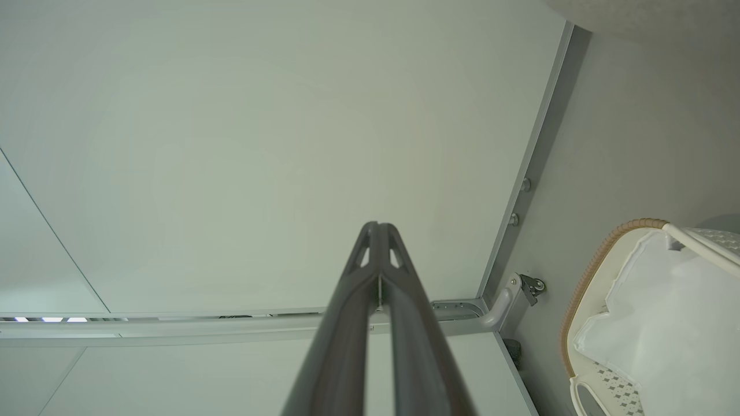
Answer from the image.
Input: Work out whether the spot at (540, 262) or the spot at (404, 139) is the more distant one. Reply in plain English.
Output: the spot at (540, 262)
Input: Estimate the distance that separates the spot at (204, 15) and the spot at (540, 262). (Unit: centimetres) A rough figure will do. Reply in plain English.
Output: Best guess: 89 cm.
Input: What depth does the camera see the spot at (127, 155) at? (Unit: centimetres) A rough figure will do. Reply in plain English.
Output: About 57 cm from the camera.
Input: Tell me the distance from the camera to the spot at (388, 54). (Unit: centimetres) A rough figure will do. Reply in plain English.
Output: Around 53 cm.
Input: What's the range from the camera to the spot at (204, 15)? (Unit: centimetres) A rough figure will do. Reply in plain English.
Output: I'd say 47 cm.
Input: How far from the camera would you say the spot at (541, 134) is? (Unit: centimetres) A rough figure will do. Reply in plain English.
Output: 70 cm from the camera.
